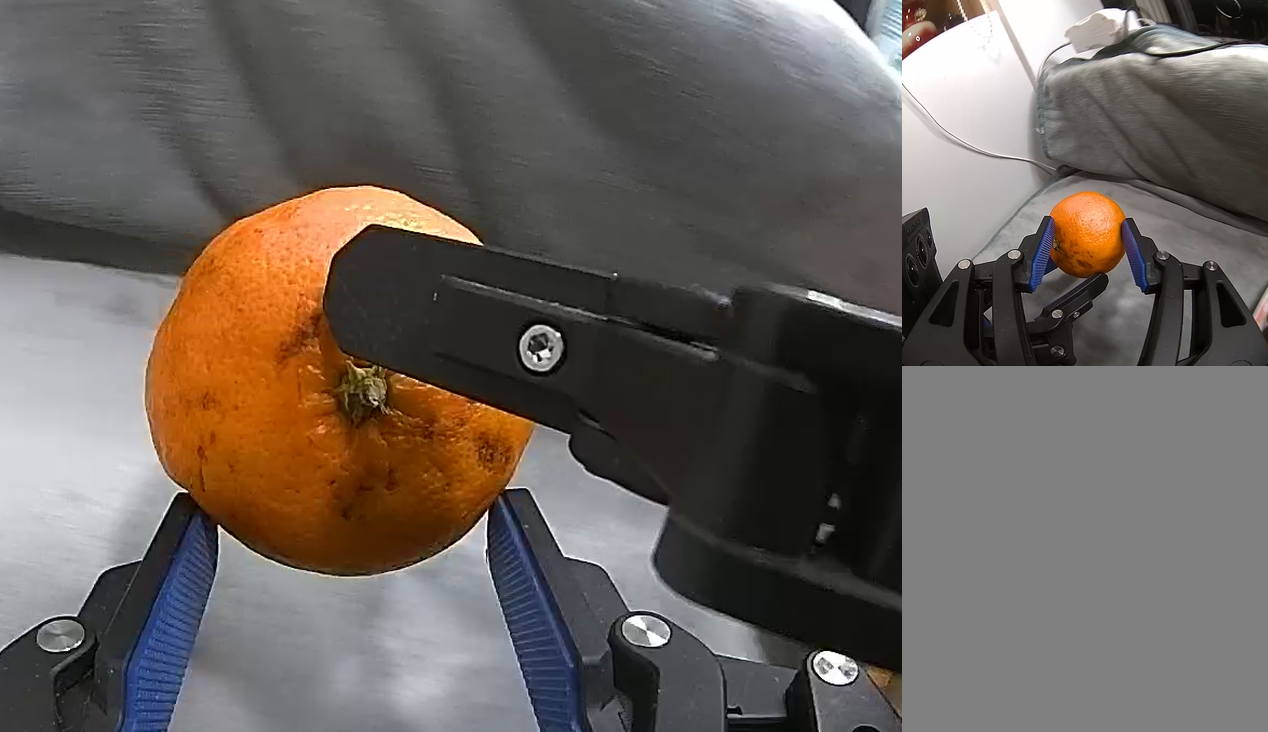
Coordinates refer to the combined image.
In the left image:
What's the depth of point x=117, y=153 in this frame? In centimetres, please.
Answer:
22.2 centimetres
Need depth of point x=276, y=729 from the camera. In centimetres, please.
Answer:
14.8 centimetres
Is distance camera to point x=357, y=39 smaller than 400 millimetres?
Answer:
yes
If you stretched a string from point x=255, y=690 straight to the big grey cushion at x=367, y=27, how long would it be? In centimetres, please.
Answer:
20.7 centimetres
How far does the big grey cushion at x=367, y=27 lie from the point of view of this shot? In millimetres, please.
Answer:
203 millimetres
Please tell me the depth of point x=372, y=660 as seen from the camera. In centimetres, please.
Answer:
17.3 centimetres
